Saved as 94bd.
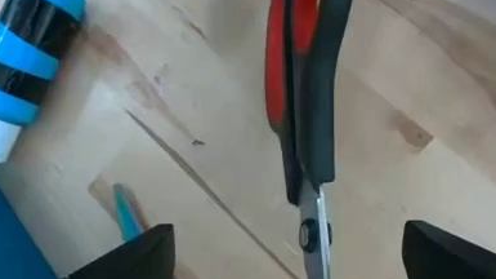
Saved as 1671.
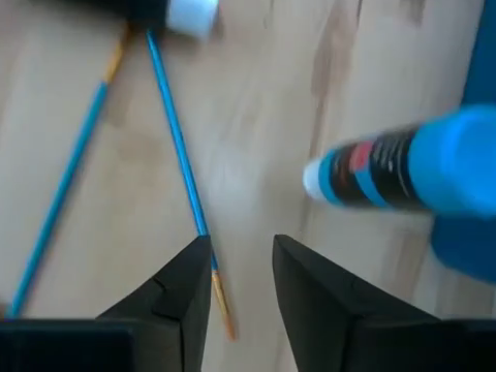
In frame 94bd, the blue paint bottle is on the left.
